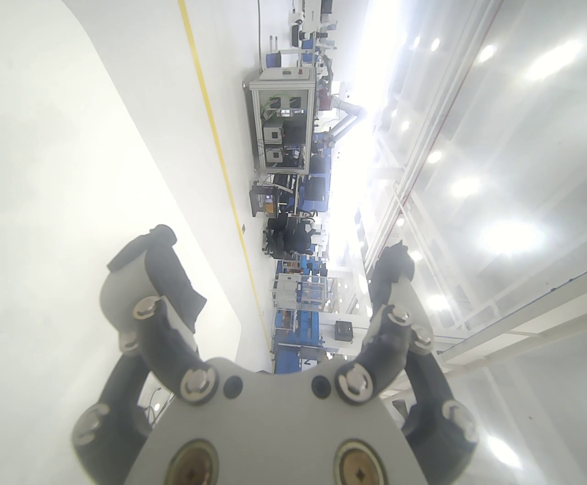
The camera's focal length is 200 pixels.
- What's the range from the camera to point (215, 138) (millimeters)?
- 1898 millimeters
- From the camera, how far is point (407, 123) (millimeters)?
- 5726 millimeters
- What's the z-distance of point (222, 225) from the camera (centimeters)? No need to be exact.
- 225 centimeters
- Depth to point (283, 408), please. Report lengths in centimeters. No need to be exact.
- 6 centimeters
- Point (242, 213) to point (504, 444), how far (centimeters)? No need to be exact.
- 570 centimeters
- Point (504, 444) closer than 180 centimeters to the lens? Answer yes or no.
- No
